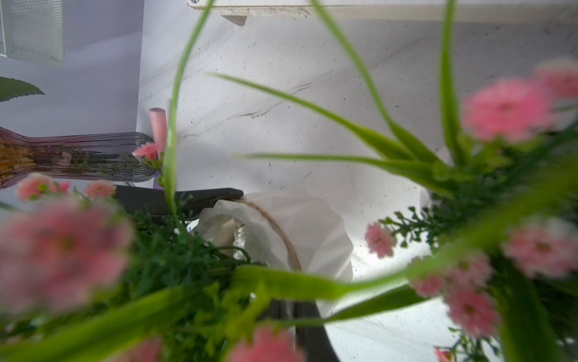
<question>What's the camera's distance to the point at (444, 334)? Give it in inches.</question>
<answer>about 6.9 in</answer>
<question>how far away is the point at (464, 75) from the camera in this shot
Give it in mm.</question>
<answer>about 154 mm</answer>
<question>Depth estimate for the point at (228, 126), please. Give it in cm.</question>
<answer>about 30.8 cm</answer>
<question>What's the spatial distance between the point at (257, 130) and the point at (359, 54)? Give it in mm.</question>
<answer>about 145 mm</answer>
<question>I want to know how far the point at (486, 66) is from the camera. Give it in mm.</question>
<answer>about 147 mm</answer>
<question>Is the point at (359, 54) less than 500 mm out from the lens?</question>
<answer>yes</answer>
